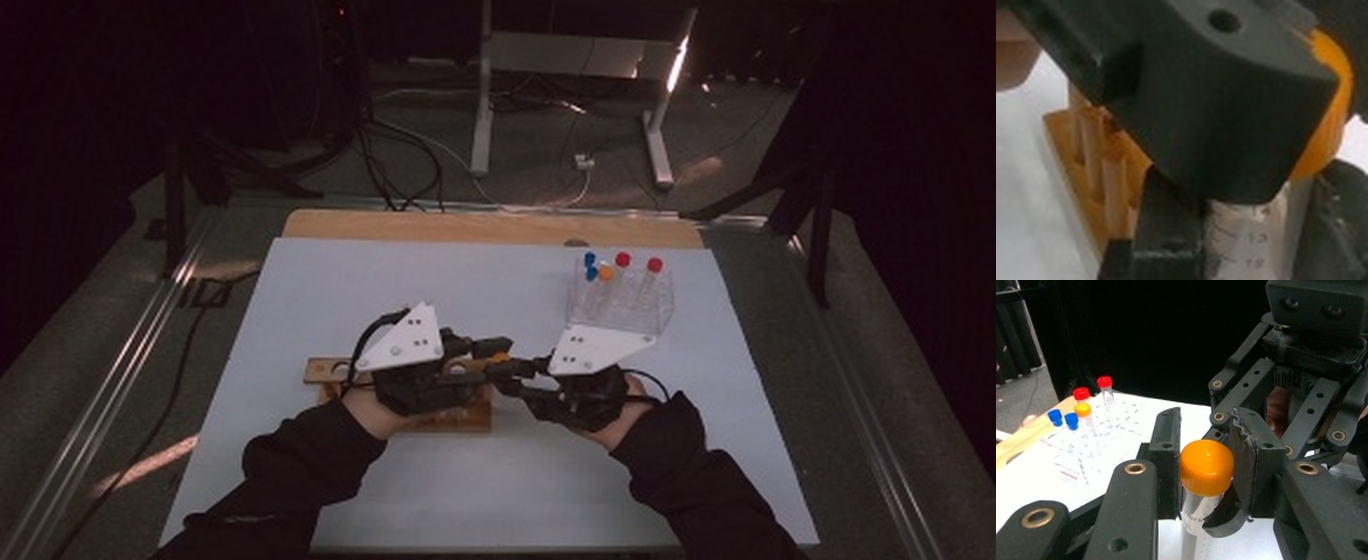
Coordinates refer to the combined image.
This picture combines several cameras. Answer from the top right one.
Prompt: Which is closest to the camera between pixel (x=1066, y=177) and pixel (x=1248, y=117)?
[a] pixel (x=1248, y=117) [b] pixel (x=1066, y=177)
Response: [a] pixel (x=1248, y=117)

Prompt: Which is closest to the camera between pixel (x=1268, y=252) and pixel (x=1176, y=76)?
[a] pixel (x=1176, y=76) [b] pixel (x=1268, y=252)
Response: [a] pixel (x=1176, y=76)

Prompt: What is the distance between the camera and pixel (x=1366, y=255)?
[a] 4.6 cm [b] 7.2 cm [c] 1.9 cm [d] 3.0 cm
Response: [b] 7.2 cm

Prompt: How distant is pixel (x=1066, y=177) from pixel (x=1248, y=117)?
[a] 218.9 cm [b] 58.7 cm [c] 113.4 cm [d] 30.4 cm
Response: [d] 30.4 cm

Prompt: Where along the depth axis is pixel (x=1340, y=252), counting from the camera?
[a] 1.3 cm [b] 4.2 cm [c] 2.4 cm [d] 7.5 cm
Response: [d] 7.5 cm

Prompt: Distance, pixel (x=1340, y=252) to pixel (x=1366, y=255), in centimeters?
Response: 0.4 cm.

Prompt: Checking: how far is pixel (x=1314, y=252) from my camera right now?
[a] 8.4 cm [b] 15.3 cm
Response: [a] 8.4 cm

